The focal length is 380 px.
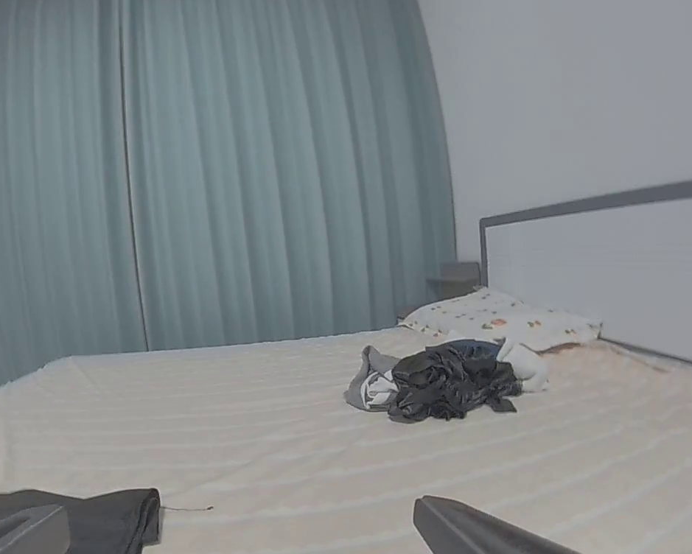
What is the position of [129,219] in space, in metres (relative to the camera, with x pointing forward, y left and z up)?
(1.743, 1.084, 0.322)

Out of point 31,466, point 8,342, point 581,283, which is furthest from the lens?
point 8,342

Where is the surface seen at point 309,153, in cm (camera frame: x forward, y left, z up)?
(194.4, 16.5, 63.0)

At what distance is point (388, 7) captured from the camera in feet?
6.665

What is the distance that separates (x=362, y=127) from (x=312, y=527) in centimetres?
192.8

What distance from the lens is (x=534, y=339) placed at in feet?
3.625

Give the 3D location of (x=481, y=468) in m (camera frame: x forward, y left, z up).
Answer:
(0.544, -0.217, -0.277)

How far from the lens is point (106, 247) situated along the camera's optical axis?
1.717 m

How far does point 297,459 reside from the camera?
0.587 m

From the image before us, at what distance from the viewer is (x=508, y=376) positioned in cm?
83.9

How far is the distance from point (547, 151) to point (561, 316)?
601mm

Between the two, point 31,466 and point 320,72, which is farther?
point 320,72

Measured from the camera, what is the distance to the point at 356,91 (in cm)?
199.3

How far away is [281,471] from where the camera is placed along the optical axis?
54.2 centimetres

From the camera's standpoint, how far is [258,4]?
1875 mm

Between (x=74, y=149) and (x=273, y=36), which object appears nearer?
(x=74, y=149)

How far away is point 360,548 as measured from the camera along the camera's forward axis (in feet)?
1.235

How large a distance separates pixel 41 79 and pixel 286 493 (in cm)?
242.8

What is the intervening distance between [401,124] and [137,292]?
5.434 ft

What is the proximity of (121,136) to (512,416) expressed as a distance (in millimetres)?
2045

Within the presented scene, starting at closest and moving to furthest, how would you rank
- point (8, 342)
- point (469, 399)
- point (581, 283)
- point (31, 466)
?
point (31, 466)
point (469, 399)
point (581, 283)
point (8, 342)

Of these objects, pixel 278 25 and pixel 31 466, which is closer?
pixel 31 466

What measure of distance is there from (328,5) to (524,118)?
1250mm
